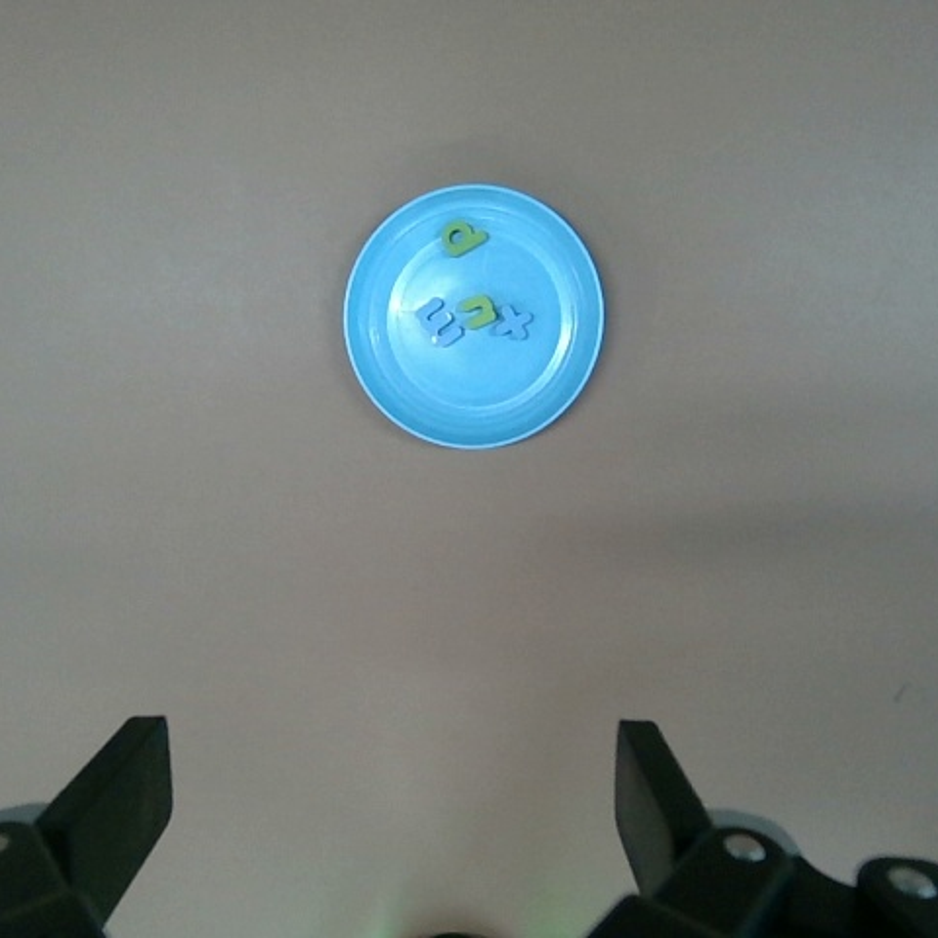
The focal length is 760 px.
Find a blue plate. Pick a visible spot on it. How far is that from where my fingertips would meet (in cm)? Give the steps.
Where the fingertips would meet: pixel (392, 763), depth ≈ 16.4 cm
Blue plate: pixel (473, 395), depth ≈ 60.9 cm
Forward = object depth - fingertip depth = 60.9 - 16.4 = 44.5 cm
Right of the fingertips ≈ 3.7 cm
Down from the fingertips ≈ -12.8 cm
Total distance = √(forward² + right² + down²) = √(44.5² + 3.7² + (-12.8)²) = 46.5 cm
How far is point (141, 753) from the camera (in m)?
0.136
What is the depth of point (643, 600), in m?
0.635
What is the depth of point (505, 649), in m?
0.652
